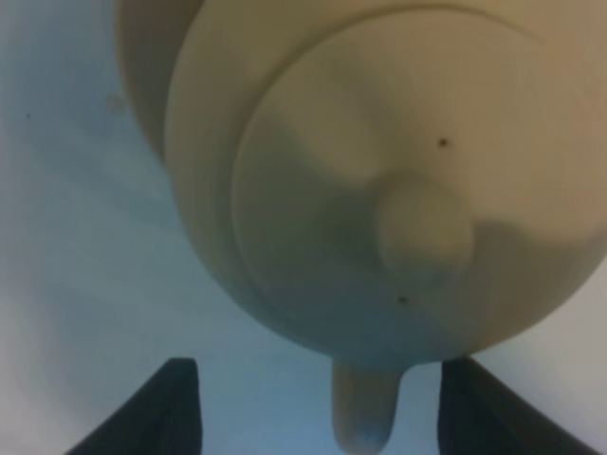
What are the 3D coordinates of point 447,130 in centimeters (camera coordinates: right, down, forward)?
(2.1, -1.5, 8.7)

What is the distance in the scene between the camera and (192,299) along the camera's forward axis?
0.206 m

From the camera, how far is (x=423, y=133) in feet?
0.286

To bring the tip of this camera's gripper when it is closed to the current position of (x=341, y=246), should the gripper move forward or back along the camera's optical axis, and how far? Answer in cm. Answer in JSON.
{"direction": "back", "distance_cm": 2.8}

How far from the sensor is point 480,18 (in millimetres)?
82

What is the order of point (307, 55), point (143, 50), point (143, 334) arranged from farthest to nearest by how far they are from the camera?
point (143, 334), point (143, 50), point (307, 55)

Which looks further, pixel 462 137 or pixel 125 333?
pixel 125 333

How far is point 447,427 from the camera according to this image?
0.388 feet

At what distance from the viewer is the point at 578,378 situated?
23.3 cm

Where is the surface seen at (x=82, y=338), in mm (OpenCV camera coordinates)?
(-84, 40, 217)

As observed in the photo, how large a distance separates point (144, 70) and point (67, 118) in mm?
28

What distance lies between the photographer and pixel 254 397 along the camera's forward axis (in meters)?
0.236

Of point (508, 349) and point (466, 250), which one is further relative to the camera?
point (508, 349)

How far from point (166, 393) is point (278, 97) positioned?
0.180 feet

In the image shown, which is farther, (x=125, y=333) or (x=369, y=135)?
(x=125, y=333)

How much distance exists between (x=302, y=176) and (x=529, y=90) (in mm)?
36

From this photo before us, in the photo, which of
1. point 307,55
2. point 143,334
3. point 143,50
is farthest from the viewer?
point 143,334

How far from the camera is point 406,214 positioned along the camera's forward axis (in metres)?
0.091

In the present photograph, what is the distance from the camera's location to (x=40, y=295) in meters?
0.205

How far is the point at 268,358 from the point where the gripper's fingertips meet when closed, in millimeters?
103

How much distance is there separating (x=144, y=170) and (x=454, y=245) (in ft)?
0.368

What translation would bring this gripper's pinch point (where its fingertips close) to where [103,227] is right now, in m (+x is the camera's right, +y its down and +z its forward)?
(-0.070, -0.031, 0.064)

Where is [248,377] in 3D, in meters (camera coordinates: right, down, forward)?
(-0.024, 0.058, 0.230)

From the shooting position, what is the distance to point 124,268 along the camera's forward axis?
0.198m

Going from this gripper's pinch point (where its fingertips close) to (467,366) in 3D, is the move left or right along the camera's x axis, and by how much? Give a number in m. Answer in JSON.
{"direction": "right", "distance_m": 0.028}
